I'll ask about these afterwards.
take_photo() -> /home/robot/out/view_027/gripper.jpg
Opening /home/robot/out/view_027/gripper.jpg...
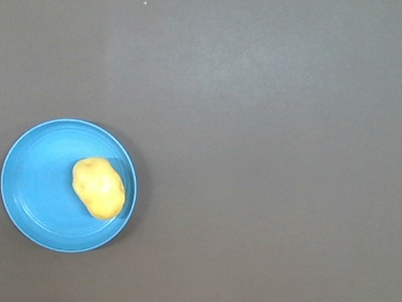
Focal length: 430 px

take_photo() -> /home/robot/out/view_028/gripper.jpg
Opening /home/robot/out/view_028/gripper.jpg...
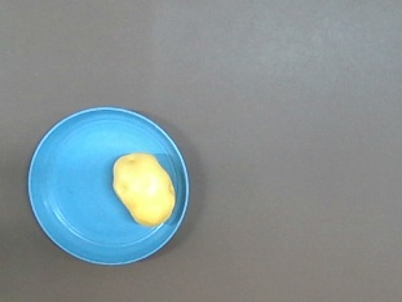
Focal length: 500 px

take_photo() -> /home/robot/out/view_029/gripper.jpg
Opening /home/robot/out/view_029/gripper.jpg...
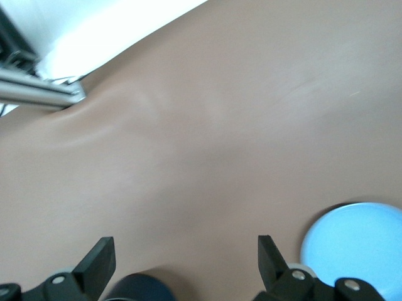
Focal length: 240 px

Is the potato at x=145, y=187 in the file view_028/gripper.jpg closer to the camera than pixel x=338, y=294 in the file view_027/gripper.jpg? yes
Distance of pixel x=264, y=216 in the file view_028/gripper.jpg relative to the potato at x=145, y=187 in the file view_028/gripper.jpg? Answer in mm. 163
